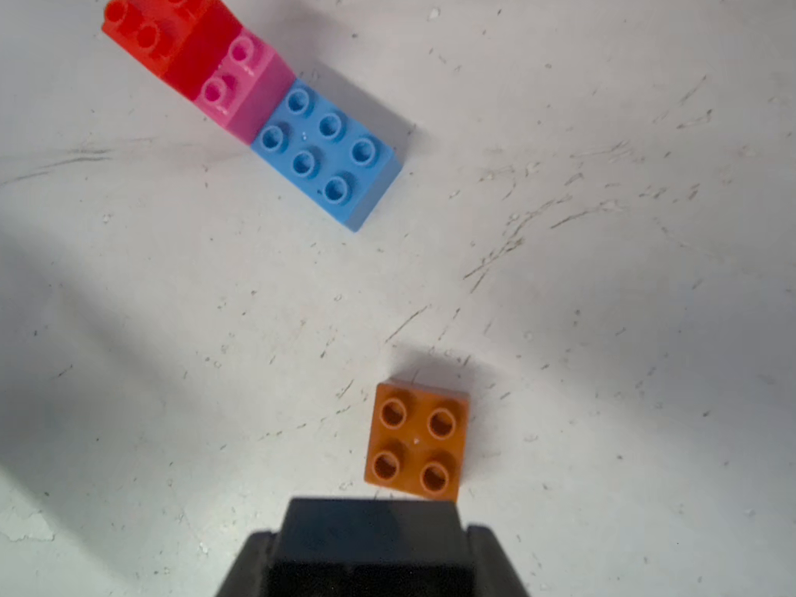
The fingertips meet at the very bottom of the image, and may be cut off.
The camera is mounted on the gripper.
What is the separation between the fingertips and the orange-brown square studded plastic brick at (417, 436), in millimeters? Just the number.
Answer: 84
